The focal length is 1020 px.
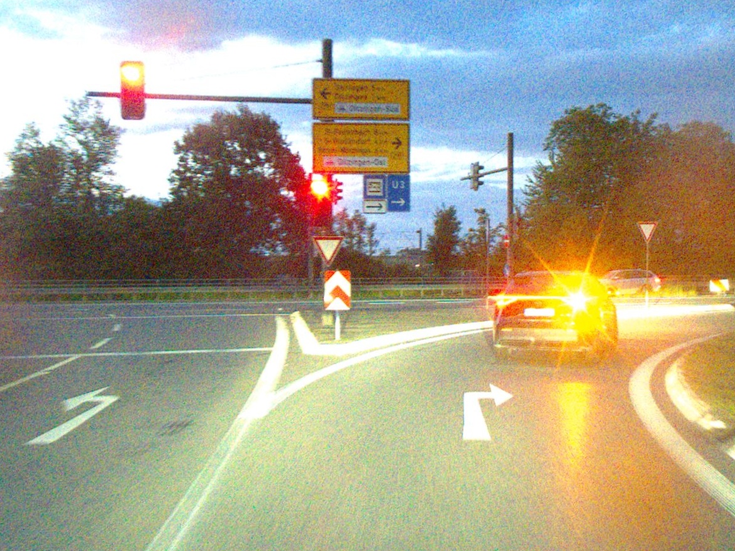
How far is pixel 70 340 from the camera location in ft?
82.1

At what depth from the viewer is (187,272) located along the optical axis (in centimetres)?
6314

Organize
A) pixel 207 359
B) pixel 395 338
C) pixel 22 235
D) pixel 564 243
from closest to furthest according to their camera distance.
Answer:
pixel 207 359 < pixel 395 338 < pixel 22 235 < pixel 564 243

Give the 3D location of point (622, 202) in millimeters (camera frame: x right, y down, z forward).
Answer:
(17466, -4775, 69349)

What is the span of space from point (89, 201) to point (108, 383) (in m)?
50.1

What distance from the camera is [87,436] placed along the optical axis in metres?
10.2

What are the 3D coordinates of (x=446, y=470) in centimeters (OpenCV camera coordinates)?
(65, 152, 825)

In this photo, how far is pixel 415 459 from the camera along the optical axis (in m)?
8.69

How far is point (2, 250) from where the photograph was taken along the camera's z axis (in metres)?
59.7

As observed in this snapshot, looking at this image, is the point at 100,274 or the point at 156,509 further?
the point at 100,274

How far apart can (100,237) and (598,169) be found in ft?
111

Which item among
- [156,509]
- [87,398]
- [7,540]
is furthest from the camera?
[87,398]

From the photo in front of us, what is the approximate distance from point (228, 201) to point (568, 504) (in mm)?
57083

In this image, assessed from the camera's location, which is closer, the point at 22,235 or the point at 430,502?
the point at 430,502

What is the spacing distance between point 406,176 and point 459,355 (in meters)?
7.88

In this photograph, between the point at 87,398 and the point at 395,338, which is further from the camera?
the point at 395,338

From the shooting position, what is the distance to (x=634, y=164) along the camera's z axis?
229 feet

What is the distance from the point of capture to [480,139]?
2584 cm

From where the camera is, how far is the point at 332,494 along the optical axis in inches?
287

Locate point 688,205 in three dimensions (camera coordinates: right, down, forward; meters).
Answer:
(23.11, -4.84, 72.74)

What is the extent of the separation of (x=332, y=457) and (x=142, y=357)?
449 inches

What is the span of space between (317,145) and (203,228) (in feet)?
123

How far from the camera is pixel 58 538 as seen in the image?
242 inches
